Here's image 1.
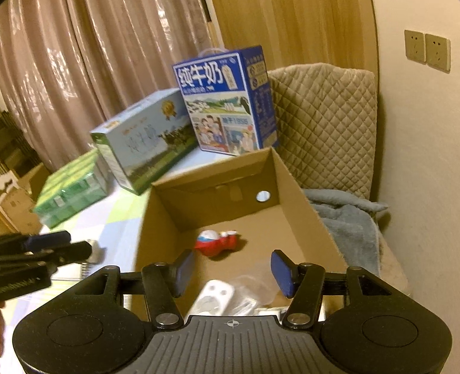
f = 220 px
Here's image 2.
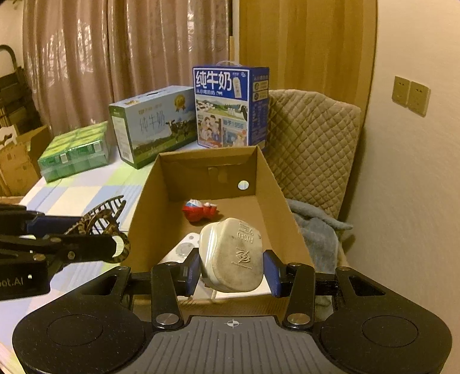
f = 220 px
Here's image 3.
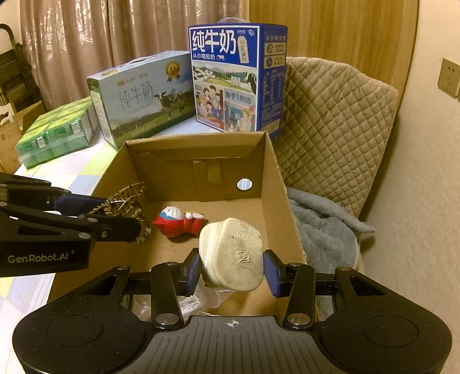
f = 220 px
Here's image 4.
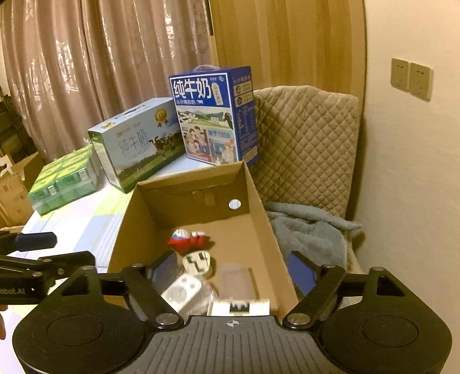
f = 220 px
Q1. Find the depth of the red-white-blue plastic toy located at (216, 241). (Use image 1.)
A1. That's 351 mm.

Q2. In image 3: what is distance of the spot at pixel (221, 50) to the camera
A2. Depth: 423 mm.

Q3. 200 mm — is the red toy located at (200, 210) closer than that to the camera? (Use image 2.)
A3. no

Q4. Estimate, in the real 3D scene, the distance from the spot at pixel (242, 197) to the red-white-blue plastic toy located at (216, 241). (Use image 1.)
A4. Around 95 mm.

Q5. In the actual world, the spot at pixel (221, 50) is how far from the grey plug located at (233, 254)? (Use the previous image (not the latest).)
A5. They're about 450 mm apart.

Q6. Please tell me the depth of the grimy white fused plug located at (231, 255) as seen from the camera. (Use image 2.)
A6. 124 mm or so.

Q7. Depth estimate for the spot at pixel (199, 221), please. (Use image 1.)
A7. Somewhere near 425 mm.

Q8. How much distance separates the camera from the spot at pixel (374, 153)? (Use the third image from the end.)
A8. The camera is 708 mm from the spot at pixel (374, 153).

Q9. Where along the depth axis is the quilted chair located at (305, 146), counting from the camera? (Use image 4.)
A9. It's 689 mm away.

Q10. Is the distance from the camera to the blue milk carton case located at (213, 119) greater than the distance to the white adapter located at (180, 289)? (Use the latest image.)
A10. yes

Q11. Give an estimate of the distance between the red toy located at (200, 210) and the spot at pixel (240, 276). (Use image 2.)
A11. Roughly 328 mm.

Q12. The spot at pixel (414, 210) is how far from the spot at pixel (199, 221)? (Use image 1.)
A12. Just about 684 mm.

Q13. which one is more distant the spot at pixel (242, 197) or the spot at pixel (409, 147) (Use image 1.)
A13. The farther one is the spot at pixel (409, 147).

